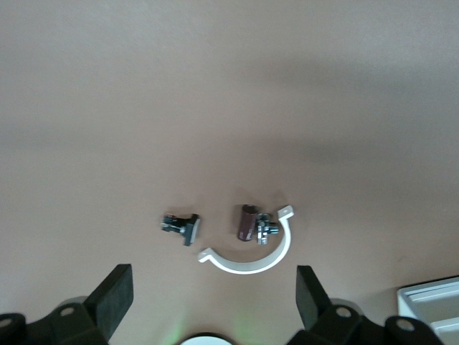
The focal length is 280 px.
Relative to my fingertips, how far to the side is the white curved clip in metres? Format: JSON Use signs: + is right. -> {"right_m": 0.016}
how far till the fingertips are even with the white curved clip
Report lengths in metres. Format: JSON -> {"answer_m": 0.364}
